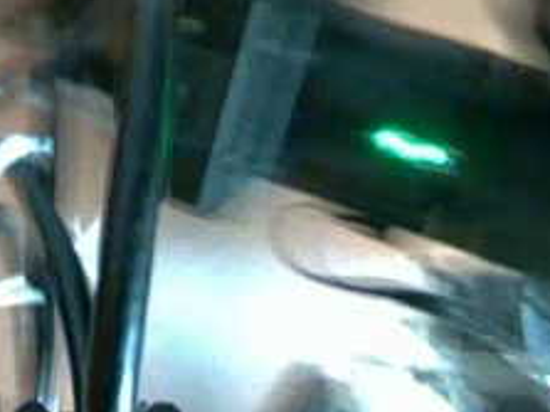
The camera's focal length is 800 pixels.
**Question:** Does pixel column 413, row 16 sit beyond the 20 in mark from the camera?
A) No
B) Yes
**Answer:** B

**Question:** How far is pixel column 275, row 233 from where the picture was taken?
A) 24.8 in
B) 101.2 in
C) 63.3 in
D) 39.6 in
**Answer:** A

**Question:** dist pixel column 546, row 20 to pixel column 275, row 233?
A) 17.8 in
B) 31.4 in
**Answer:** A

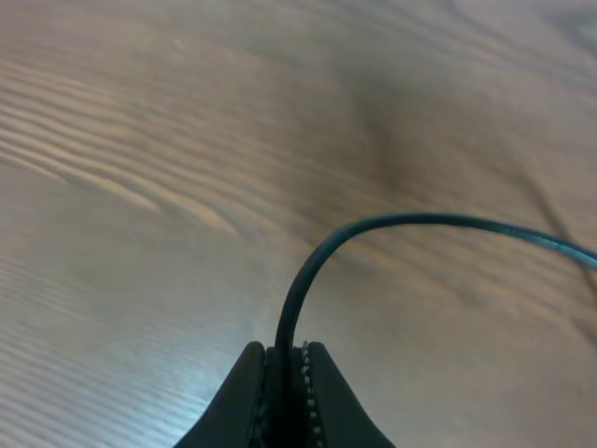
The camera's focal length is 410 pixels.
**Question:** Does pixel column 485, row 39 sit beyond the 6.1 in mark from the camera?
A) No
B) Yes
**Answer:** B

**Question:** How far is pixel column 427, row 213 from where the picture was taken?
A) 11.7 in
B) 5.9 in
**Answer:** A

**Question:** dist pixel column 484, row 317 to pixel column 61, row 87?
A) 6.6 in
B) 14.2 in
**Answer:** B

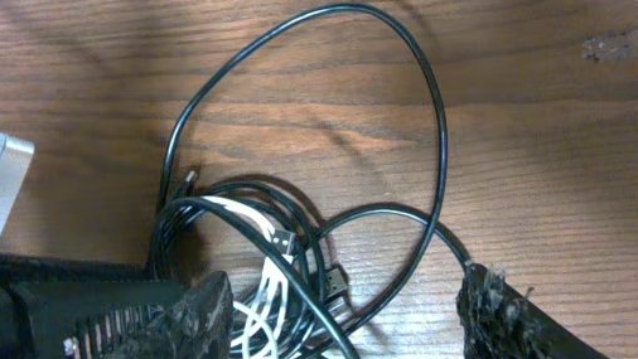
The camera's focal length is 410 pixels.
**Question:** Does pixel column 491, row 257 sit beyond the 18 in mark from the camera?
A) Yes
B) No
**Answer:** B

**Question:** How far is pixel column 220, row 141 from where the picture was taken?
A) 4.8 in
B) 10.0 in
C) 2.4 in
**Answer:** B

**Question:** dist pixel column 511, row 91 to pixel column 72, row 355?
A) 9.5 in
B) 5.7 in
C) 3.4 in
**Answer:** A

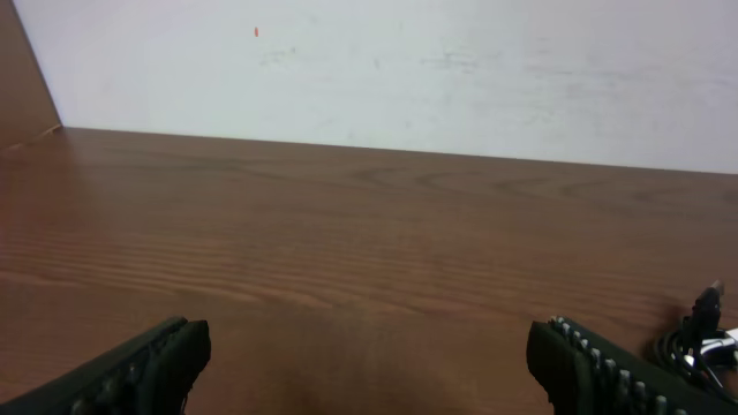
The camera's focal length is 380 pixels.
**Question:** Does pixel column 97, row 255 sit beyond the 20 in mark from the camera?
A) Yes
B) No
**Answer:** B

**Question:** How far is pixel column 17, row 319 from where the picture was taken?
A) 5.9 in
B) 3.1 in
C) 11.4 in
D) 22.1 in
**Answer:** C

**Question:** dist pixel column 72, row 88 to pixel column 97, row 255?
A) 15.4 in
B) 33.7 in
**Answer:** A

